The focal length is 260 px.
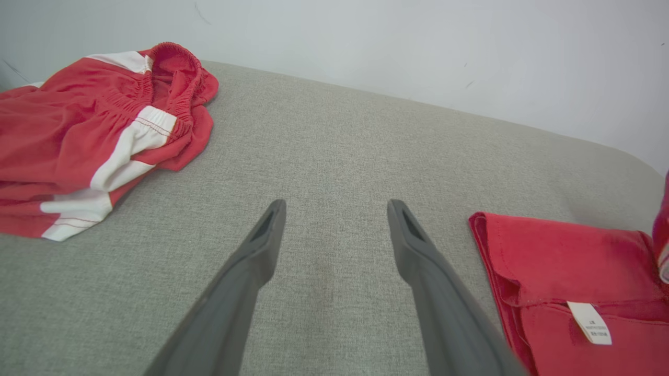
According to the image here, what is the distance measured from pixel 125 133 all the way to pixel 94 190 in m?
0.044

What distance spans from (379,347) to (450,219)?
127mm

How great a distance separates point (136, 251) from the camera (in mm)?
166

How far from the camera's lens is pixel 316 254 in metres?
0.187

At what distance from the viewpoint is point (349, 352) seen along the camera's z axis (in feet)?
0.507

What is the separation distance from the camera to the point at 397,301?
0.581ft

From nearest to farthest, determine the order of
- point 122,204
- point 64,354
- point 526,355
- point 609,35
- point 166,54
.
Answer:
point 64,354 → point 526,355 → point 122,204 → point 166,54 → point 609,35

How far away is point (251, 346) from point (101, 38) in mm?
706

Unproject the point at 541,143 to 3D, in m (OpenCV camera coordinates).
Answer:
(0.341, -0.063, 0.404)

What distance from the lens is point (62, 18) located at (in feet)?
1.581

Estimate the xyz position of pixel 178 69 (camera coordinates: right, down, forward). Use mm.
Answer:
(-181, -132, 291)

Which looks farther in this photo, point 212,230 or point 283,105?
point 283,105

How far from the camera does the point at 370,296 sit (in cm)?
17.6

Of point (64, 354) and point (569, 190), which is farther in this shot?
point (569, 190)

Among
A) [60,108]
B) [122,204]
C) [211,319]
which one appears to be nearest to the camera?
[211,319]

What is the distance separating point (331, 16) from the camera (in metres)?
0.486

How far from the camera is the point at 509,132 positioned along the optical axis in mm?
407

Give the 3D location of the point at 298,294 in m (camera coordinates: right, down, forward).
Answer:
(-0.023, 0.075, 0.168)

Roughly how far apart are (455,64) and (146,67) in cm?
56.1

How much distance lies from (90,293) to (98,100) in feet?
0.501

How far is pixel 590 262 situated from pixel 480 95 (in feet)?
1.566

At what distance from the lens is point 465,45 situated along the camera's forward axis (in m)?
0.516

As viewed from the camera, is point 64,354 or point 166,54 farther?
point 166,54
